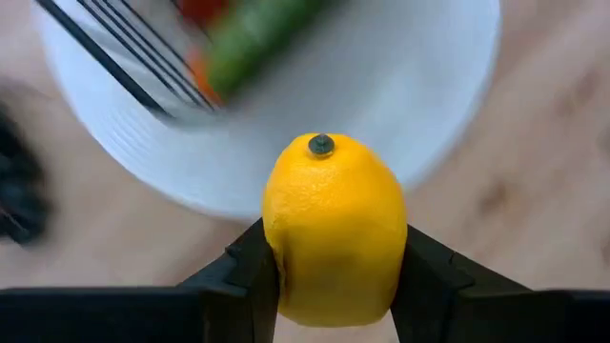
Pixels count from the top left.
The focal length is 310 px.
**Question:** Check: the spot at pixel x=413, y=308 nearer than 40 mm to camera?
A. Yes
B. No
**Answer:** B.

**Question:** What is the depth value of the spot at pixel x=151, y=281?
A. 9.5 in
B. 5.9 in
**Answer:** A.

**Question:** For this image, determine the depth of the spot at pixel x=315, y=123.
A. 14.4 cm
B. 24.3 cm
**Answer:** B.

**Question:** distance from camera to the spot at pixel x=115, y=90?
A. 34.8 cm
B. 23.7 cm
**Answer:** B.

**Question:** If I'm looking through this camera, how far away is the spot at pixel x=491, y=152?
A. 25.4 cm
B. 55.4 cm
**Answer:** A.

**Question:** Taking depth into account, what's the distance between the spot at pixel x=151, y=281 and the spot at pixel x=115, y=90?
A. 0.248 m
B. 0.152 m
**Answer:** B.

